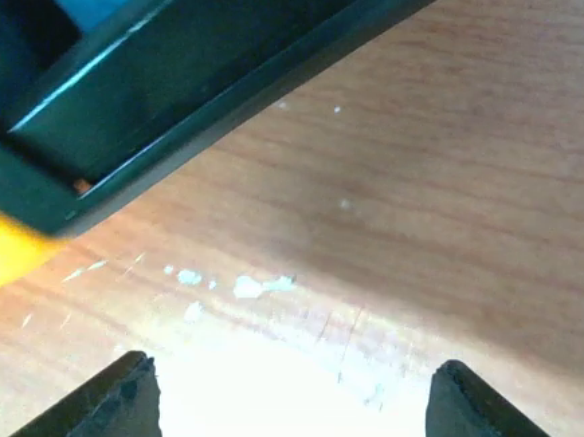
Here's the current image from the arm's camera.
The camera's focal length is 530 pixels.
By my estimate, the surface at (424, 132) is 4.3 in from the camera.
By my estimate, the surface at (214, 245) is 5.1 in from the camera.
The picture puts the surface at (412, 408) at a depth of 4.6 in.
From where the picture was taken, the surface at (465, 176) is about 4.3 in away.
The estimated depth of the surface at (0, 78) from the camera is 3.9 in.
